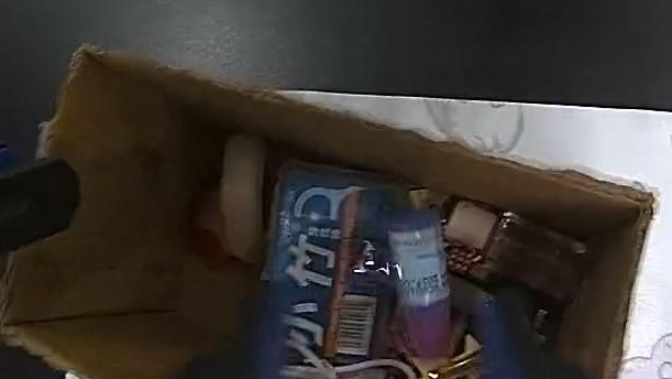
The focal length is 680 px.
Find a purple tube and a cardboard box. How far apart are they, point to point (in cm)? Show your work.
Purple tube: pixel (416, 236), depth ~ 26.7 cm
Cardboard box: pixel (110, 301), depth ~ 26.9 cm
Offset in the image plane ~ 13.4 cm
Depth offset = 26.9 - 26.7 = 0.2 cm
Distance = sqrt(offset in the image plane**2 + depth offset**2) = sqrt(13.4**2 + 0.2**2) = 13.4 cm
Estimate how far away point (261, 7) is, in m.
0.359
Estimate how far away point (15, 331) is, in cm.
20.3
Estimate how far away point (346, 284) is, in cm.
27.8
